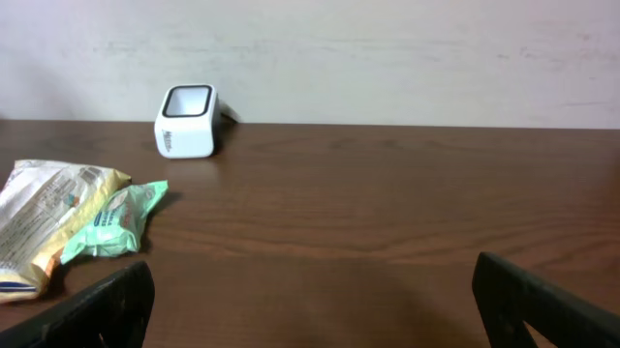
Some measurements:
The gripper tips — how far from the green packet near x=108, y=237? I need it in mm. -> 286
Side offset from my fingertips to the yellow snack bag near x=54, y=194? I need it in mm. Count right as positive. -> -270
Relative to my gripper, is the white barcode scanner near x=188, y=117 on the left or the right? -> left
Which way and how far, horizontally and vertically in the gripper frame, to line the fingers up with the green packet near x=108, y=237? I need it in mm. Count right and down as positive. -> (-194, 112)
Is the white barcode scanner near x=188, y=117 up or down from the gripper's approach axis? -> down
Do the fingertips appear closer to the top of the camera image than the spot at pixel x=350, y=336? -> yes
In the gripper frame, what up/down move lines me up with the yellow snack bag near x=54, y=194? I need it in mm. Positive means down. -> 88
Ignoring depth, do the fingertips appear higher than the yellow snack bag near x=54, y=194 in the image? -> no
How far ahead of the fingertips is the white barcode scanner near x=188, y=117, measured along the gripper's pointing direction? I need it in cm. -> 39.5
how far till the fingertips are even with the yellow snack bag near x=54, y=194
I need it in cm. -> 21.7
